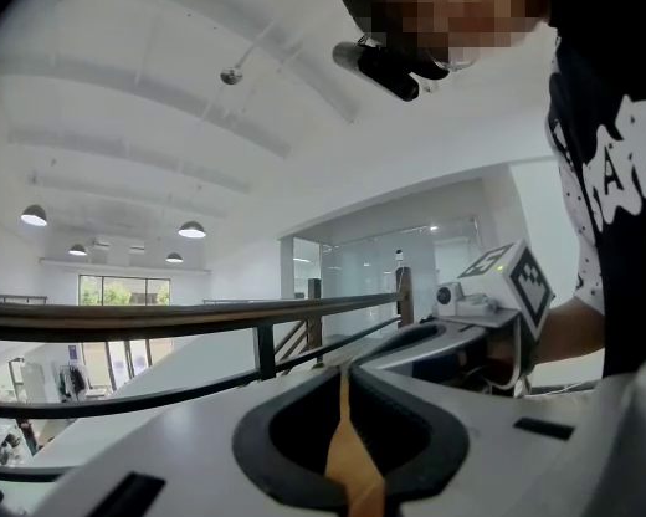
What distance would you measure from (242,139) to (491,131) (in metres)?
3.83

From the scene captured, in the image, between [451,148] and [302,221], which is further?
[302,221]

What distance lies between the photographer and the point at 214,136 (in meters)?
2.99

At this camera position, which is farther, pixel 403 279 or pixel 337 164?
pixel 337 164

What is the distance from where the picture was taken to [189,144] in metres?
3.08

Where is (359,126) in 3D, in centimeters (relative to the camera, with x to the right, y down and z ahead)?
(50.3, -198.8, 249.3)

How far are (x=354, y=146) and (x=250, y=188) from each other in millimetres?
3136

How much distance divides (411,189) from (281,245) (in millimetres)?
2628

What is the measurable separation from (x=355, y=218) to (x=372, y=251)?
980mm

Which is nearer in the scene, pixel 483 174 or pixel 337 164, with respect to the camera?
pixel 483 174

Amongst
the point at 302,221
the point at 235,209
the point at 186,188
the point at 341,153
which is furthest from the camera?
the point at 235,209

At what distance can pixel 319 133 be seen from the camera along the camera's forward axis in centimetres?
307.2

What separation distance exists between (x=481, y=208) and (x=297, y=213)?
11.341 feet

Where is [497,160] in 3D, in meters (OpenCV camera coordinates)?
(1.642, -0.999, 1.283)

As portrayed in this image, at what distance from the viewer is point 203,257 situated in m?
6.05

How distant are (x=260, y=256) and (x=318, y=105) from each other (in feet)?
10.23

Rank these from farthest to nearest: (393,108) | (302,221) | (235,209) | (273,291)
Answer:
(235,209) > (273,291) > (302,221) > (393,108)

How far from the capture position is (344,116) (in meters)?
2.56

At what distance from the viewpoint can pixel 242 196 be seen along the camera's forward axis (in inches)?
196.61

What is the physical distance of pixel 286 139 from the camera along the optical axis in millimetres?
3303

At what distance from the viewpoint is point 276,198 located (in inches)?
149.22

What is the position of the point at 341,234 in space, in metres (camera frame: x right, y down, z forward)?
(0.479, -0.660, 5.049)

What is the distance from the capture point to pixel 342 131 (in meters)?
2.72
